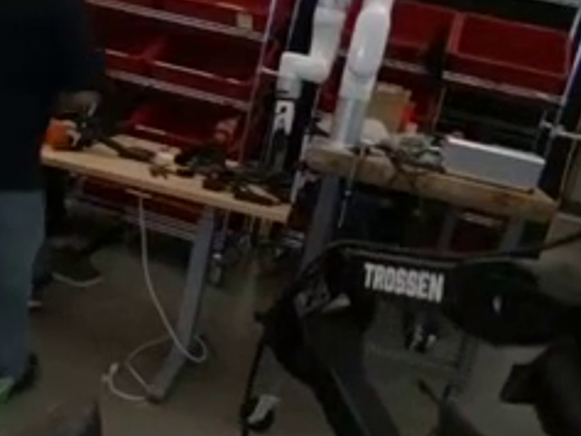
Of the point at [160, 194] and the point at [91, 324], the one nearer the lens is the point at [160, 194].
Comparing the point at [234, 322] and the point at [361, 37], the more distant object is the point at [234, 322].
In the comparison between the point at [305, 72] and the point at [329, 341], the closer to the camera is the point at [329, 341].
